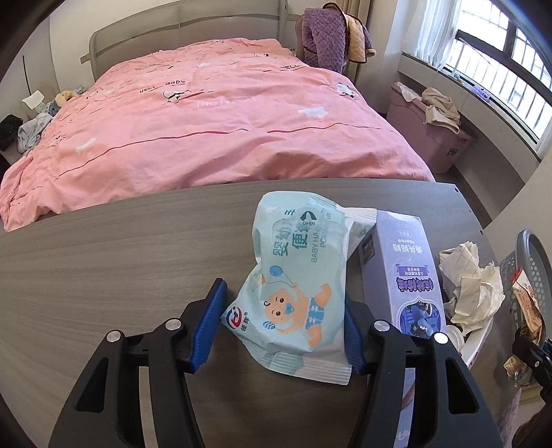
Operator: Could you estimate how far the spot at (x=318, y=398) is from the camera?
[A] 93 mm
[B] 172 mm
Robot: A
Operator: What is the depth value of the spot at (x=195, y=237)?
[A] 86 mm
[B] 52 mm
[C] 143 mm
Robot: C
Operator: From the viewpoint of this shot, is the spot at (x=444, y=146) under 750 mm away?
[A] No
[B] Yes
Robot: A
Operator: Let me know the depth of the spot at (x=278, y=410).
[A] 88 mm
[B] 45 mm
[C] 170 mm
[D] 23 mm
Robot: A
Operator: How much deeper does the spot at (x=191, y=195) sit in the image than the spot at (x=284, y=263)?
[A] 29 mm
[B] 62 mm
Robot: B
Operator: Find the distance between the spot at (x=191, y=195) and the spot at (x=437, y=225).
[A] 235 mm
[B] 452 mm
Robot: A
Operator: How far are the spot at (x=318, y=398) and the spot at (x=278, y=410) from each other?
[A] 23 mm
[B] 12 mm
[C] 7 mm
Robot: A
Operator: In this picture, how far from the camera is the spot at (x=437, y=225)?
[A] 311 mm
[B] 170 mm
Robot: B
